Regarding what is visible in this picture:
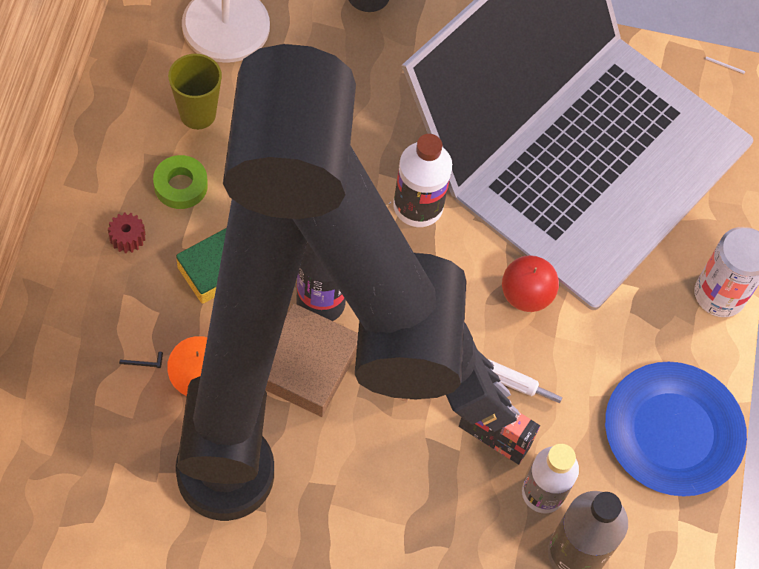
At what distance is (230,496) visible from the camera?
169.3cm

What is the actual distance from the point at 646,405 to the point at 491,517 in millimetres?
238

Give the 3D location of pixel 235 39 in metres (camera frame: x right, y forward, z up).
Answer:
(-0.189, 1.985, 0.322)

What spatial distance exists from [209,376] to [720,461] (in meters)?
0.672

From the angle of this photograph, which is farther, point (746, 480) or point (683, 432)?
point (746, 480)

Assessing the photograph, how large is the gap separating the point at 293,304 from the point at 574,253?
1.187 feet

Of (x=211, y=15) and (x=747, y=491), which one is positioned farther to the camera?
(x=747, y=491)

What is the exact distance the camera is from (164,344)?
180.7cm

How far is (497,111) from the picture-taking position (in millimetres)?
1911

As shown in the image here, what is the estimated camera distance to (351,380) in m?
1.803

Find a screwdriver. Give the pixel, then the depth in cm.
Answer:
(522, 382), 179.3 cm

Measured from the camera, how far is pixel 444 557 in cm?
171.5

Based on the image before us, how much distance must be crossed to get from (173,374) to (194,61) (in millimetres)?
415

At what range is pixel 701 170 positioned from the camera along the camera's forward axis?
6.405 ft

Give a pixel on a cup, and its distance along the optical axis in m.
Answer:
[196, 89], 1.940 m

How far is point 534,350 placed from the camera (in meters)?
1.836

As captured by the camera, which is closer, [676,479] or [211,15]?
[676,479]

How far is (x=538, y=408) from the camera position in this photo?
1803mm

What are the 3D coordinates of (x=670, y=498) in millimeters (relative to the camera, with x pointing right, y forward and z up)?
(340, 1764, -250)
